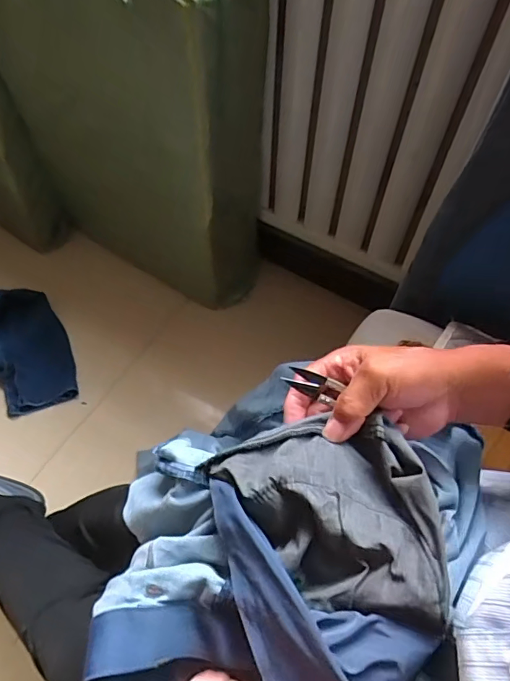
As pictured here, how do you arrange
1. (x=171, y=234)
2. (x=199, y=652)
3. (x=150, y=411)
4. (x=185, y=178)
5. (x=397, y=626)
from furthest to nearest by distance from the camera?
(x=150, y=411) → (x=171, y=234) → (x=185, y=178) → (x=199, y=652) → (x=397, y=626)

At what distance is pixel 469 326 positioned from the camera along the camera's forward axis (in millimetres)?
649

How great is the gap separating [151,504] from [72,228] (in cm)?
109.9

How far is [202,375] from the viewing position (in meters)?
1.32

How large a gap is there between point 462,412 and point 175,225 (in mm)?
777

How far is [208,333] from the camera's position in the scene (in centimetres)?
127.7

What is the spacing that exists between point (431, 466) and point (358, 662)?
182 mm

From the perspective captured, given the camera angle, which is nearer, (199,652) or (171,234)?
(199,652)

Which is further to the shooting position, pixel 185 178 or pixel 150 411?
pixel 150 411

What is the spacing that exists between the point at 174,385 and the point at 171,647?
3.173 ft

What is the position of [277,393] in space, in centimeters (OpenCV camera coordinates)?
(3.0, 8.1, 70.5)

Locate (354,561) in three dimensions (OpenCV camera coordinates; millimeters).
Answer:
(74, 167, 358)

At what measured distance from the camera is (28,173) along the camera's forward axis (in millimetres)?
1109

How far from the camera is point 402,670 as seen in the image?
32.2 centimetres

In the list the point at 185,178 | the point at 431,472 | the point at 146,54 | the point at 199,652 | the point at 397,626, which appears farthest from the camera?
the point at 185,178

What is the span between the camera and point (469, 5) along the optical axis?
635 mm

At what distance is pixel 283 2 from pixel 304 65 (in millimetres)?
143

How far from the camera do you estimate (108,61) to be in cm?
78.2

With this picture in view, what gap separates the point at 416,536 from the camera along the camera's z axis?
0.35 m

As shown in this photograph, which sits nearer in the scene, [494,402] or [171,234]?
[494,402]

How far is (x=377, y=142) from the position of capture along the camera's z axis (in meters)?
1.37

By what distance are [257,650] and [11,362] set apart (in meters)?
0.91

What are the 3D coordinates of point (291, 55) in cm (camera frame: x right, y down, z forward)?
(6.2, -51.2, 93.5)
